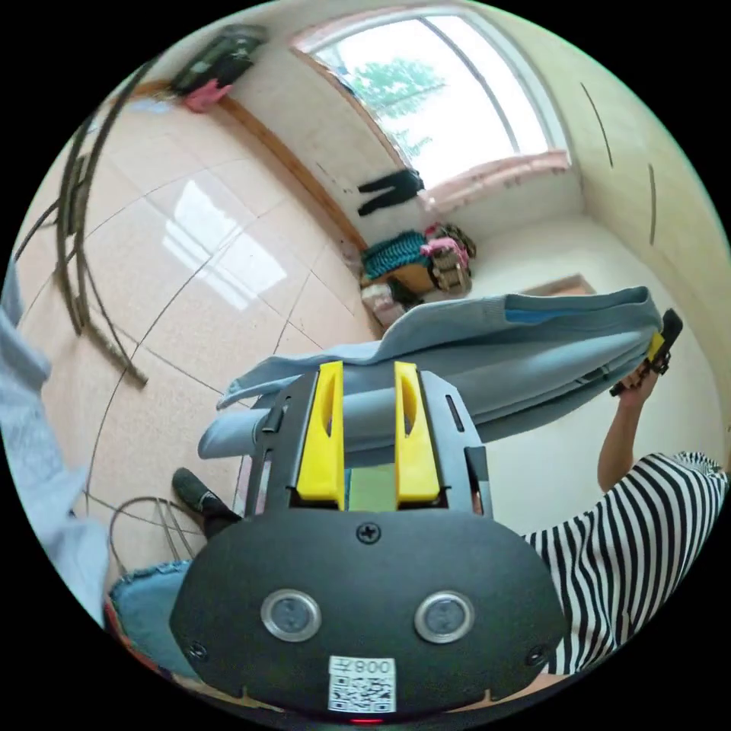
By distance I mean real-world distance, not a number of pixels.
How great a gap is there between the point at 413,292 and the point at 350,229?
105.6cm

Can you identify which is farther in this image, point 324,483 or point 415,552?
point 324,483

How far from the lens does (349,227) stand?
84.77 inches

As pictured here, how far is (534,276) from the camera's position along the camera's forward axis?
1529mm

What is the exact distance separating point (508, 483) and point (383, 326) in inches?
77.49

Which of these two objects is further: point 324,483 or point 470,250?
point 470,250

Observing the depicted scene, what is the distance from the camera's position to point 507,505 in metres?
1.06

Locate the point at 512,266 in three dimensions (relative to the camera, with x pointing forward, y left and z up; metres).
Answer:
(1.699, -1.442, 1.054)

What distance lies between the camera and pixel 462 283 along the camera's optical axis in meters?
1.82

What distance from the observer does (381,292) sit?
7.090ft

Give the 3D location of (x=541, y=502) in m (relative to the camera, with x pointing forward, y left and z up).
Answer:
(0.927, -1.094, -0.822)

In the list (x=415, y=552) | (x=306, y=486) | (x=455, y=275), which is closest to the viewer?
(x=415, y=552)

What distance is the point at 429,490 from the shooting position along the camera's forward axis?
0.202 feet

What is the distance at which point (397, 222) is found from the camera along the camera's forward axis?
203.4 centimetres

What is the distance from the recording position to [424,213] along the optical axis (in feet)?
6.17

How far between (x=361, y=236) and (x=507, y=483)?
2805 millimetres

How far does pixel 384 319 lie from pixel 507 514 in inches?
85.20

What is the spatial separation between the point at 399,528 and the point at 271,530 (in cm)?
3.4

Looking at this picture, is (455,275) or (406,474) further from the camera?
(455,275)

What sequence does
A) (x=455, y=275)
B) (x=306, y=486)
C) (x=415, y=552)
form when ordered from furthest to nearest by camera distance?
1. (x=455, y=275)
2. (x=306, y=486)
3. (x=415, y=552)

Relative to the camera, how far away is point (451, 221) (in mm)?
1911

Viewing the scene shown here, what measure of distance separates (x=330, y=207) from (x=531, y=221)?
229.9 cm

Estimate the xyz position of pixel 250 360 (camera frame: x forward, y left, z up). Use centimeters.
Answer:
(95.2, 57.3, 5.8)
